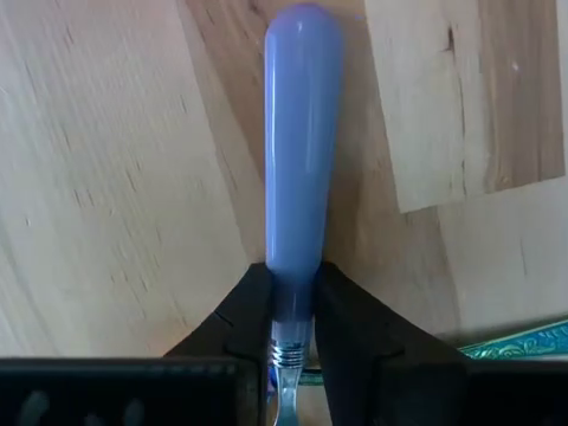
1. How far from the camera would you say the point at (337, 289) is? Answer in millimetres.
Its depth is about 87 mm.
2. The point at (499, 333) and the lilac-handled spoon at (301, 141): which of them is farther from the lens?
The point at (499, 333) is further away.
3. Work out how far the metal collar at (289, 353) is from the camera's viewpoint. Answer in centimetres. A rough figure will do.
The depth is 10 cm.
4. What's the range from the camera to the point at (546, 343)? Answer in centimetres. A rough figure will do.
Estimated at 11 cm.
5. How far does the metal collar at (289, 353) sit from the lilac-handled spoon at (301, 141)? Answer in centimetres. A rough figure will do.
The distance is about 6 cm.
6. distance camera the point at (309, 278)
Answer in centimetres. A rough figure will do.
Somewhere near 9 cm.
